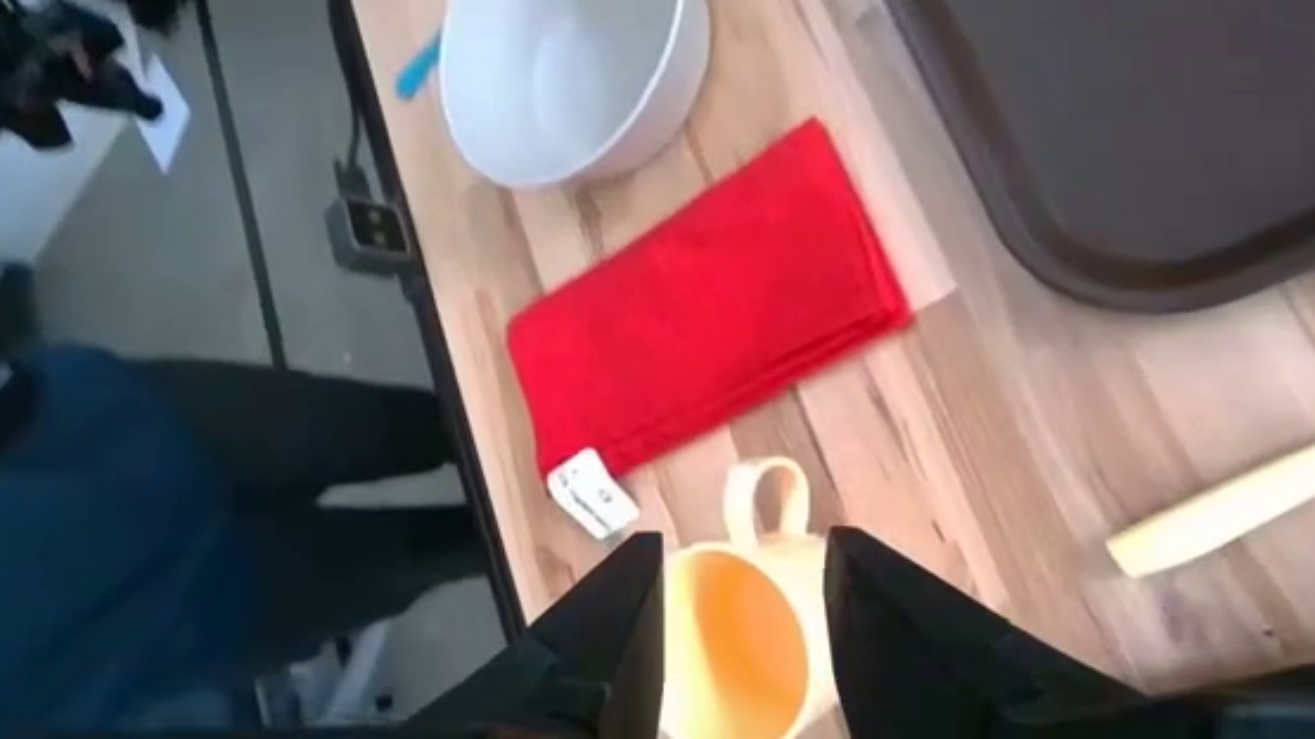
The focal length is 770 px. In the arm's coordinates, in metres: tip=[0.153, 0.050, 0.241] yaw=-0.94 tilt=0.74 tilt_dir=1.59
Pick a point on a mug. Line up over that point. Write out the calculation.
Mug: at (738, 640)
Where the gripper would land: (1071, 494)
Offset right in the picture ≈ -0.114 m
Offset up in the picture ≈ -0.061 m
Picture right, in the arm's axes = (cos(yaw), sin(yaw)) = (cos(-0.94), sin(-0.94)) = (0.590, -0.808)
Picture up, in the arm's axes = (-sin(yaw), cos(yaw)) = (0.808, 0.590)
Move = offset right * picture right + offset up * picture up = -0.114 * (0.590, -0.808) + (-0.061) * (0.808, 0.590) = (-0.117, 0.056) m
Target = tip + move = (0.153, 0.050) + (-0.117, 0.056) = (0.036, 0.106) m
Distance to move = sqrt((-0.117)^2 + 0.056^2) = 0.130 m
Already lined up (within 0.02 m)? 0.130 >= 0.02, so no
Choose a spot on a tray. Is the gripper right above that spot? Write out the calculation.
Tray: at (1176, 143)
Where the gripper would land: (1071, 494)
Offset right in the picture ≈ 0.040 m
Offset up in the picture ≈ 0.138 m
Picture right, in the arm's axes = (cos(yaw), sin(yaw)) = (cos(-0.94), sin(-0.94)) = (0.590, -0.808)
Picture up, in the arm's axes = (-sin(yaw), cos(yaw)) = (0.808, 0.590)
Move = offset right * picture right + offset up * picture up = 0.040 * (0.590, -0.808) + 0.138 * (0.808, 0.590) = (0.135, 0.049) m
Target = tip + move = (0.153, 0.050) + (0.135, 0.049) = (0.288, 0.099) m
Distance to move = sqrt(0.135^2 + 0.049^2) = 0.144 m
Lined up (within 0.02 m)? 0.144 >= 0.02, so no
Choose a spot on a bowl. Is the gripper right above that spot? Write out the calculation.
Bowl: at (562, 84)
Where the gripper would land: (1071, 494)
Offset right in the picture ≈ -0.270 m
Offset up in the picture ≈ 0.243 m
Picture right, in the arm's axes = (cos(yaw), sin(yaw)) = (cos(-0.94), sin(-0.94)) = (0.590, -0.808)
Picture up, in the arm's axes = (-sin(yaw), cos(yaw)) = (0.808, 0.590)
Move = offset right * picture right + offset up * picture up = -0.270 * (0.590, -0.808) + 0.243 * (0.808, 0.590) = (0.037, 0.362) m
Target = tip + move = (0.153, 0.050) + (0.037, 0.362) = (0.190, 0.412) m
Distance to move = sqrt(0.037^2 + 0.362^2) = 0.364 m
Lined up (within 0.02 m)? 0.364 >= 0.02, so no
